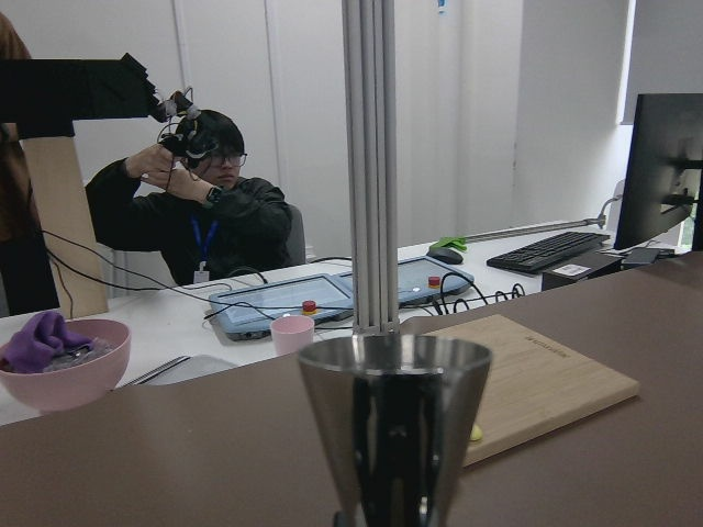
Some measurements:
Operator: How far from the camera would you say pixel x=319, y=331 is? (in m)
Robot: It's roughly 1.029 m from the lens.
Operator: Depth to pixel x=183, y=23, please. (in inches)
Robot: Somewhere near 91.8 in.
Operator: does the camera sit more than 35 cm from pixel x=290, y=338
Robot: Yes
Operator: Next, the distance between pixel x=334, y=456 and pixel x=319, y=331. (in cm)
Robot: Around 87.9 cm, point to point.
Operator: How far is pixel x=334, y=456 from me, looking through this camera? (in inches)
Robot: I'd estimate 6.1 in.
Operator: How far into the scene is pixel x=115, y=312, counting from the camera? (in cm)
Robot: Pixel x=115, y=312 sits about 119.3 cm away.
